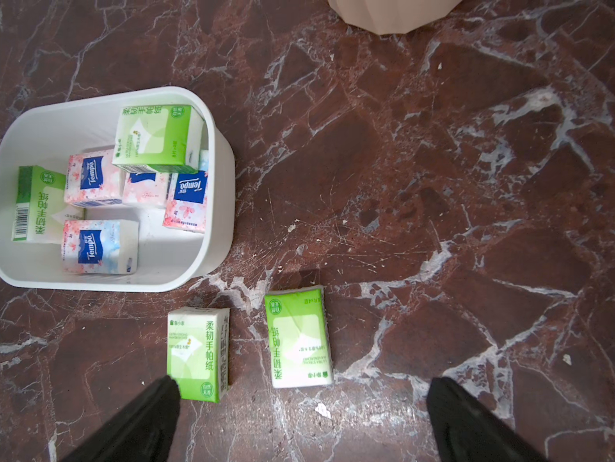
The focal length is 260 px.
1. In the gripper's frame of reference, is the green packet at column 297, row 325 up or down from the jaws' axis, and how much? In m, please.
down: 0.07 m
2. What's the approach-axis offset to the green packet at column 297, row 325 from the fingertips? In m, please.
approx. 0.10 m
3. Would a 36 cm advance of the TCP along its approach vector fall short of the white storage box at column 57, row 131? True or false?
false
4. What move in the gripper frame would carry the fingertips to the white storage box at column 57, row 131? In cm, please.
left: 27 cm, then up: 6 cm, then forward: 24 cm
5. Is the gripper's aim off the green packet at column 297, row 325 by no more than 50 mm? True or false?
false
